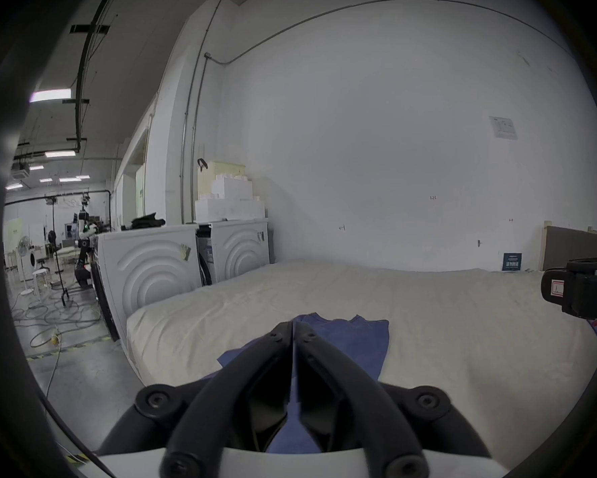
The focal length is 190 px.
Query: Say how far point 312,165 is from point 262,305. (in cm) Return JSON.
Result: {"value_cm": 111.7}
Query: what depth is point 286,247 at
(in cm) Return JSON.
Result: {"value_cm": 161.8}
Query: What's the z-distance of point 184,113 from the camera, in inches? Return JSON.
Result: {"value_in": 60.1}
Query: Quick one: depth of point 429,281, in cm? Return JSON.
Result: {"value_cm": 82.2}
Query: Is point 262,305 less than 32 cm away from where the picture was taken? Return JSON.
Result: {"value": false}
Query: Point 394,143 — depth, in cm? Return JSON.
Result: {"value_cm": 107.5}
